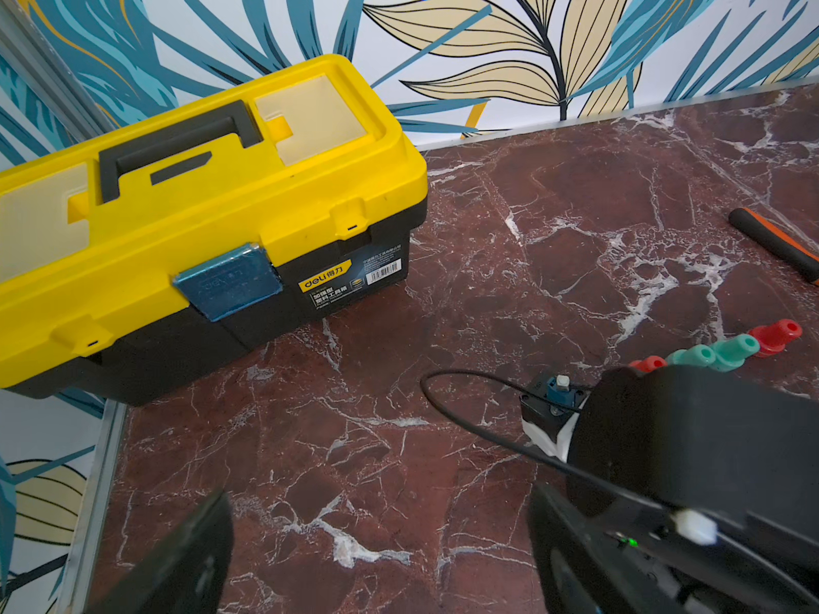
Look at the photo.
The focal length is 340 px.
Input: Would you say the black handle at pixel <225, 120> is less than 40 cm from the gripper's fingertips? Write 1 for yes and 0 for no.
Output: 1
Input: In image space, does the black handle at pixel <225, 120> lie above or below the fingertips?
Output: above
